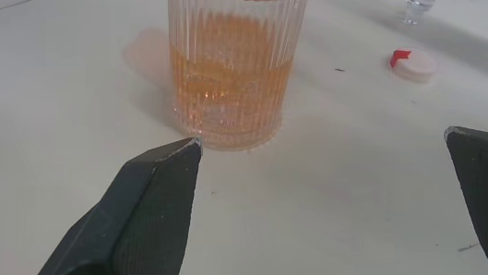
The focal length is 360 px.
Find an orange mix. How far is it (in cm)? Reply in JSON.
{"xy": [231, 65], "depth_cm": 17.7}
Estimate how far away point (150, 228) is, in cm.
6.8
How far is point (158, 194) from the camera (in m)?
0.072
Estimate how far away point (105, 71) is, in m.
0.242
